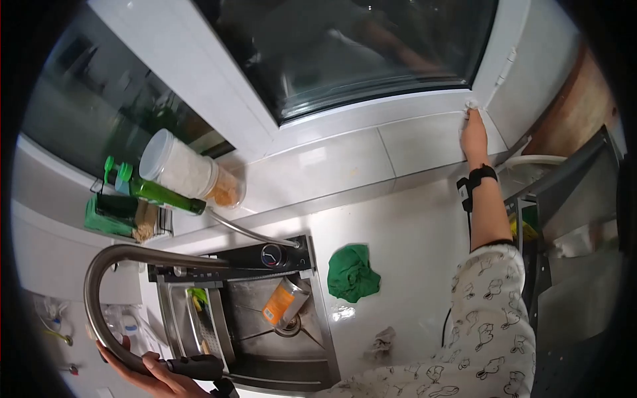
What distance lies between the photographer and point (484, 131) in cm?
30.8

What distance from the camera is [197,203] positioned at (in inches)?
17.00

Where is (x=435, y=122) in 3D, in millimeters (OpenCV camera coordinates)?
(261, -191, 385)

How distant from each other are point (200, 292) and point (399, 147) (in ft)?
2.70

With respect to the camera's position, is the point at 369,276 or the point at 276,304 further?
the point at 276,304

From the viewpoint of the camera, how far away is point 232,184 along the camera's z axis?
415 mm

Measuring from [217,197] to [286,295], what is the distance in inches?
13.62

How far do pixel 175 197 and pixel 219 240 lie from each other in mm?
174

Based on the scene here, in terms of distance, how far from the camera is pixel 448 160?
0.39 metres

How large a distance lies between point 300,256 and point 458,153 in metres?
0.43

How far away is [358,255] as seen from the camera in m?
0.43

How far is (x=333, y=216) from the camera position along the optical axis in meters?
0.49

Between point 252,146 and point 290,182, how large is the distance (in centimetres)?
11.5

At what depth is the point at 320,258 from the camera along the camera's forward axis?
466 millimetres

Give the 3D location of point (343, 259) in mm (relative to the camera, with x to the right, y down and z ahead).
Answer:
(47, 118, 431)

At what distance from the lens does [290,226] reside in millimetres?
508

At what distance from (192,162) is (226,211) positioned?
0.17 m

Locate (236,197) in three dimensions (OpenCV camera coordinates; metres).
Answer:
(-0.198, -0.019, 0.441)

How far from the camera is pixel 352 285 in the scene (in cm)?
41.0
